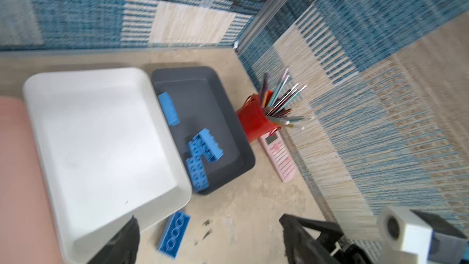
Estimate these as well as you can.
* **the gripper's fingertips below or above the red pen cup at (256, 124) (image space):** Below.
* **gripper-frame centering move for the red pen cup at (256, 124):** 11 centimeters right and 11 centimeters down.
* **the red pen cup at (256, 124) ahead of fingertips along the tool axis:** 32 centimeters.
